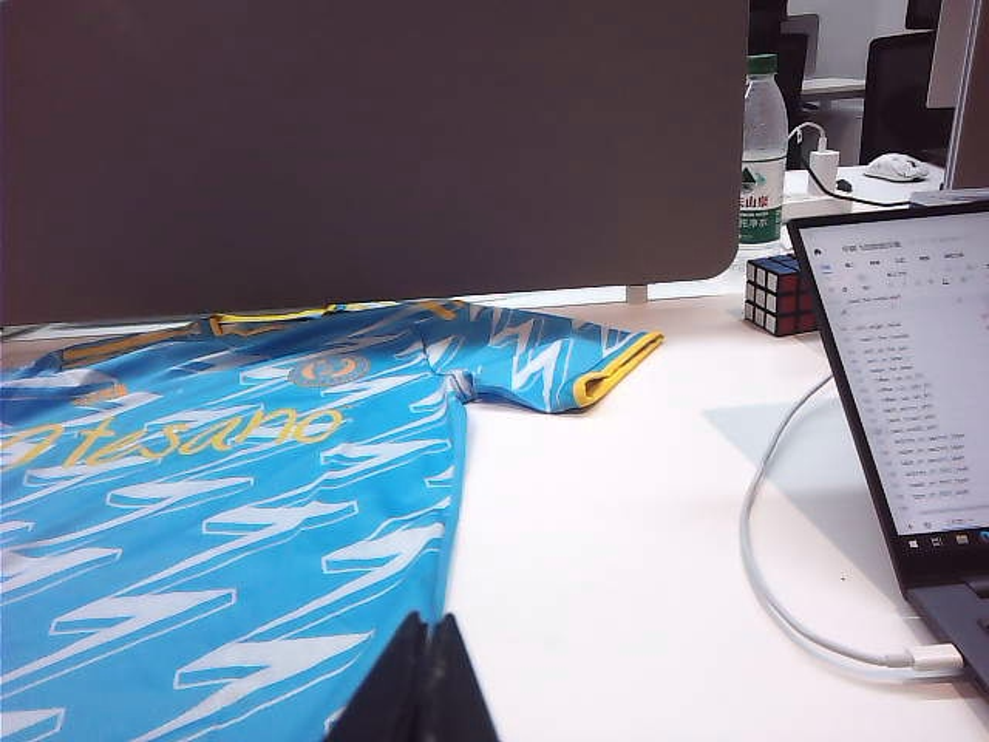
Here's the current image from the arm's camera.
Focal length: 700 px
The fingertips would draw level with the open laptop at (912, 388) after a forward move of 246 millimetres.
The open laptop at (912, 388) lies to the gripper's right.
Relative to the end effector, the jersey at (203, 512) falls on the left.
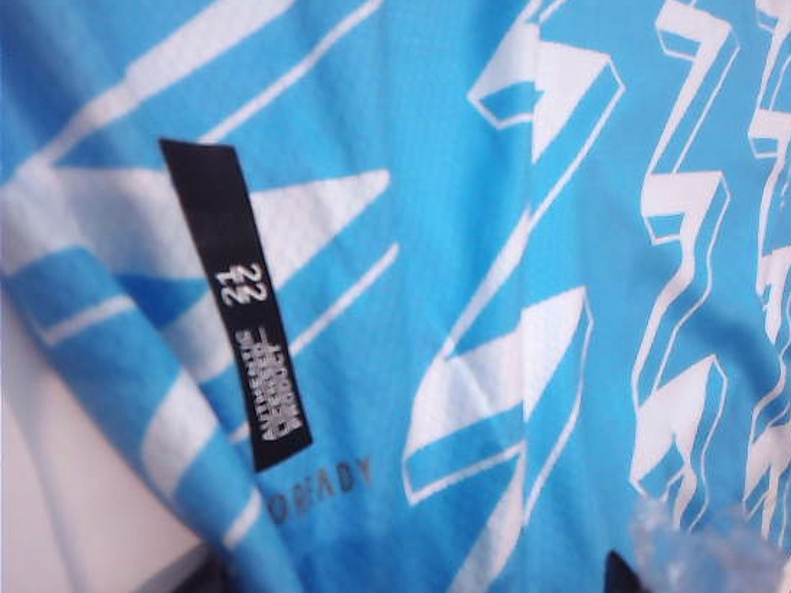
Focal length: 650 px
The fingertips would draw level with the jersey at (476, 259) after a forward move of 52 millimetres.
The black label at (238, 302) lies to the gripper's left.
